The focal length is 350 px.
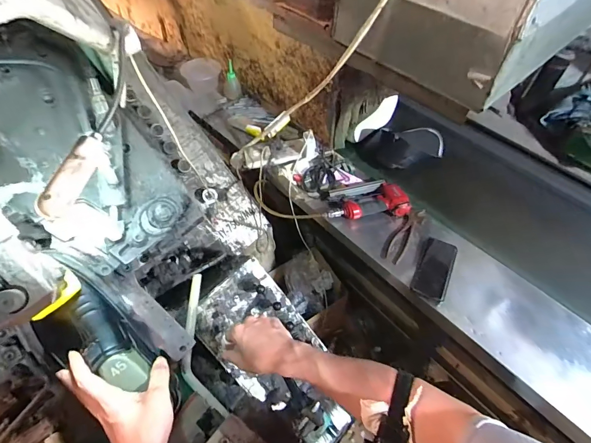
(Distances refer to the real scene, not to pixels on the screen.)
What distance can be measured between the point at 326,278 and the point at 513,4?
82.9cm

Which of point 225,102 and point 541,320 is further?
point 225,102

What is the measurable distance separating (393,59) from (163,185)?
20.07 inches

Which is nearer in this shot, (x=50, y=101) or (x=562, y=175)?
(x=50, y=101)

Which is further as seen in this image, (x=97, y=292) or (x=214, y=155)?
(x=214, y=155)

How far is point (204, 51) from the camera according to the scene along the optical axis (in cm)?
113.1

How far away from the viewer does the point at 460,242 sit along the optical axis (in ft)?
2.500

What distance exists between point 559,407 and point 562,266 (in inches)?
12.87

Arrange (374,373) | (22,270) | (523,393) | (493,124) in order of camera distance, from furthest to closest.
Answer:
(493,124)
(523,393)
(374,373)
(22,270)

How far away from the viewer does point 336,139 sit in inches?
37.35

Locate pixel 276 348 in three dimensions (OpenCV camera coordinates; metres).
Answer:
(-0.027, 0.178, 0.483)

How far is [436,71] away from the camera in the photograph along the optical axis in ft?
2.097

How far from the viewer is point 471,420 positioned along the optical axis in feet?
1.223

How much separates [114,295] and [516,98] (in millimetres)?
982

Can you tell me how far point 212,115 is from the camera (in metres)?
1.057

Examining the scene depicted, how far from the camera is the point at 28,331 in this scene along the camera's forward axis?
42.4 cm

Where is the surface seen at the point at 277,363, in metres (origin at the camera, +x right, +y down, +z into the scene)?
(-0.025, 0.195, 0.473)

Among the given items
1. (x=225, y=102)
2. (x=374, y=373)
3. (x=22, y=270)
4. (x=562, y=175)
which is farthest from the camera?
(x=225, y=102)

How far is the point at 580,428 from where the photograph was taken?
571 mm

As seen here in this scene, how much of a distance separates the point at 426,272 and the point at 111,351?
59.8cm

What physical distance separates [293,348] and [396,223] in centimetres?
45.8

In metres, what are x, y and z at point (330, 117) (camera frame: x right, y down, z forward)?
(0.091, -0.270, 0.898)

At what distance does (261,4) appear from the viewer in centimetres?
86.5
